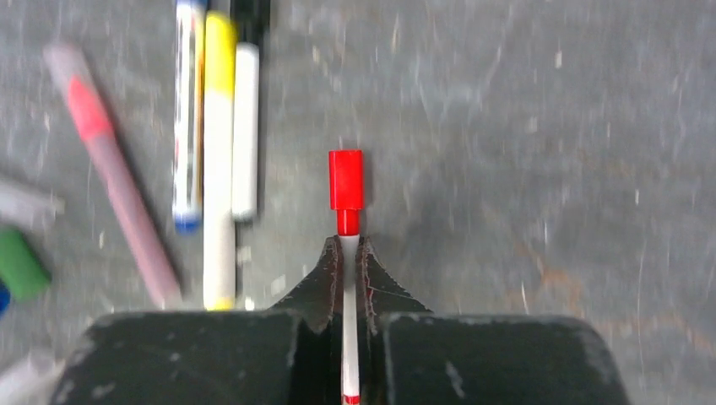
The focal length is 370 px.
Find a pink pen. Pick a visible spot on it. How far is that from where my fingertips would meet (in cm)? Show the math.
Where the fingertips would meet: pixel (352, 244), depth ≈ 15.0 cm
Pink pen: pixel (66, 61), depth ≈ 15.3 cm
Ahead = object depth − fingertip depth = 15.3 − 15.0 = 0.3 cm
Right of the fingertips ≈ -12.1 cm
Down from the fingertips ≈ -7.7 cm
Straight-line distance = √(ahead² + right² + down²) = √(0.3² + (-12.1)² + (-7.7)²) = 14.3 cm
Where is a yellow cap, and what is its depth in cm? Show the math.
Pixel: (222, 37)
Edges: (205, 53), (234, 54)
Size in pixels = √((234 − 205)² + (54 − 53)²) = 29 px
True size ≈ 1.1 cm
Distance from the camera = focal length × true size / size in pixels = 370 × 1.1 / 29 = 14.0 cm
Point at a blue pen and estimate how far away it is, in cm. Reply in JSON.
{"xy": [190, 139], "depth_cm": 14.7}
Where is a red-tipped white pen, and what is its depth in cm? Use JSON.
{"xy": [344, 159], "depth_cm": 14.0}
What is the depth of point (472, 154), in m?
0.148
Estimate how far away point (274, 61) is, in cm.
15.3
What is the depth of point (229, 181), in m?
0.150
